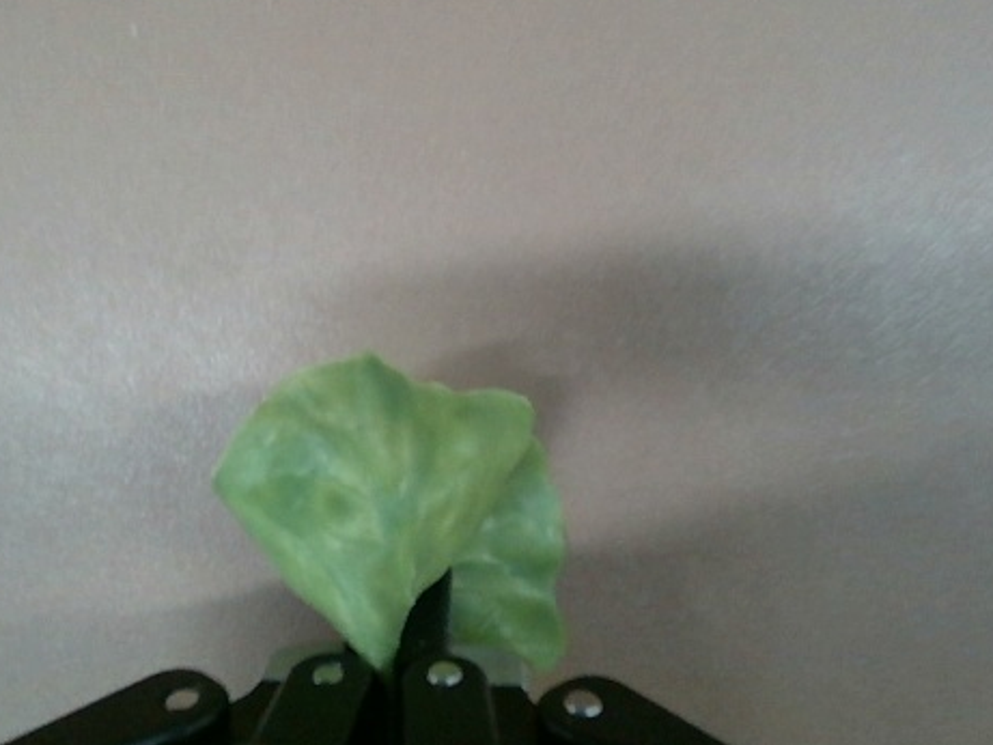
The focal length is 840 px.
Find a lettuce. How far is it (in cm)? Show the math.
Position in the image: (373, 479)
Endpoints: (236, 514), (559, 509)
Apparent size = sqrt((559 - 236)^2 + (514 - 509)^2) = 323 px
Physical size ≈ 5.5 cm
Distance = focal length * physical size / apparent size = 840 * 5.5 / 323 = 14.3 cm
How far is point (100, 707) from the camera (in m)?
0.108
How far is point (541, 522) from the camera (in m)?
0.147
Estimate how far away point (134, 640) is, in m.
0.166
